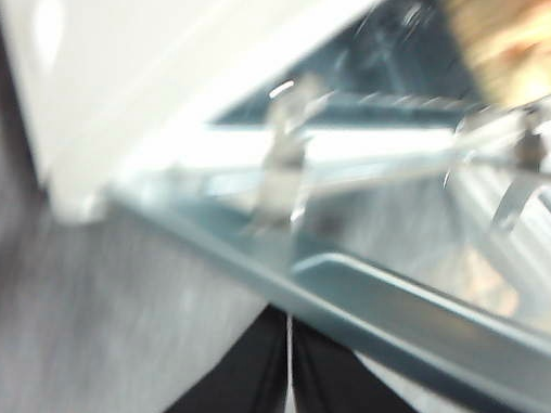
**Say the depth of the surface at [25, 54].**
Around 15.2 cm.

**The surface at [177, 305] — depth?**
Approximately 21.1 cm.

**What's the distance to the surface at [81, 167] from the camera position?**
I'd say 14.0 cm.

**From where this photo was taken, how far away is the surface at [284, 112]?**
I'd say 13.4 cm.

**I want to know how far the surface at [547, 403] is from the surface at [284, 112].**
9.0 cm or so.

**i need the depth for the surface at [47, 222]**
Approximately 18.5 cm.

